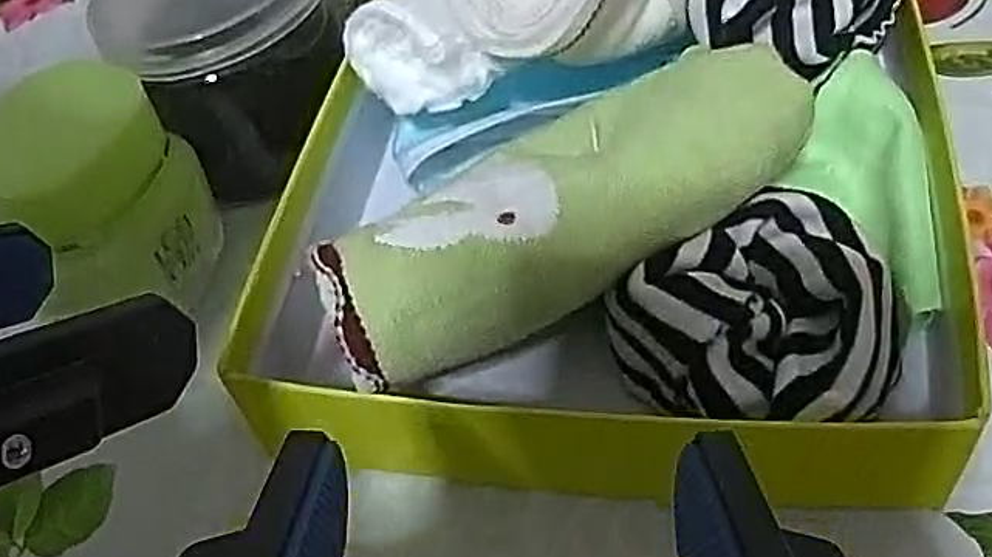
- Would the green-lidded jar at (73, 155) have to move rightward in the picture to reach its centre?
- yes
- If you counted objects on each side of the photo's vertical midline, which side's count, left or right, would leave out the green-lidded jar?
- right
- If you counted objects on each side of the photo's vertical midline, which side's count, left or right, would include the striped roll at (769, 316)?
- right
